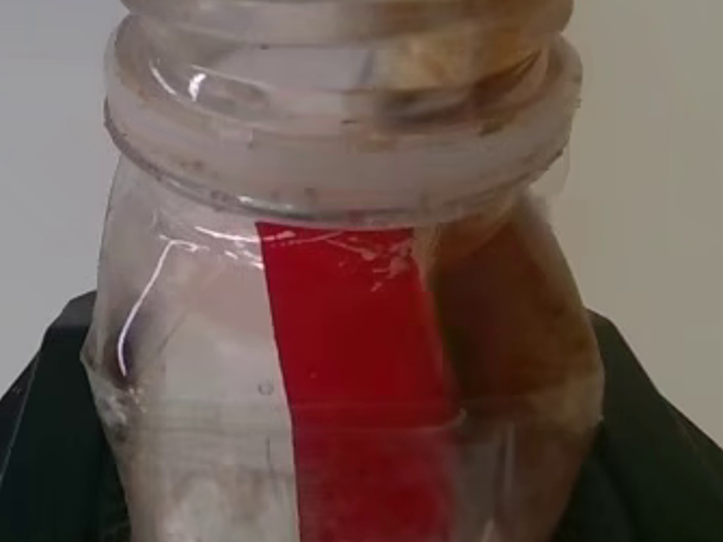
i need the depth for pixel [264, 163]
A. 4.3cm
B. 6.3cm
B.
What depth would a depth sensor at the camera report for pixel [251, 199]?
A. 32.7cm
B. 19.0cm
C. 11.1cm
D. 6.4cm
D.
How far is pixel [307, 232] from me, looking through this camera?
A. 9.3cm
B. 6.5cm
B.
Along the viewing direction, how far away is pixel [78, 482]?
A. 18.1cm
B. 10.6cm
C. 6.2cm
C.
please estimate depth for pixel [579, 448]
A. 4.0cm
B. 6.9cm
B.
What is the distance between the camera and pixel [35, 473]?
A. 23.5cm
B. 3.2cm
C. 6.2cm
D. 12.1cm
C.
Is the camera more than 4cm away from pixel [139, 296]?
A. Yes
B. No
A.
